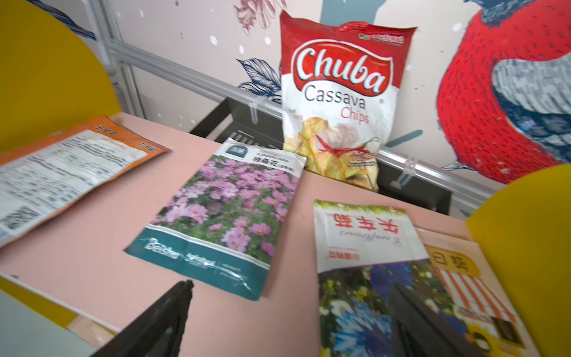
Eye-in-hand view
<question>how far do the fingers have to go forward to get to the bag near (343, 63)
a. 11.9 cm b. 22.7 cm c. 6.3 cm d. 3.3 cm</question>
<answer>b.</answer>
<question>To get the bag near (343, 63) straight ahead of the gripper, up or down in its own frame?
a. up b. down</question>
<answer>a.</answer>
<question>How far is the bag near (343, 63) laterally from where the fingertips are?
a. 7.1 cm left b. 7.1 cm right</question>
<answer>b.</answer>
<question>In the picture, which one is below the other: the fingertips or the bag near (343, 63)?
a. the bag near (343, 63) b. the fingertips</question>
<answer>b.</answer>
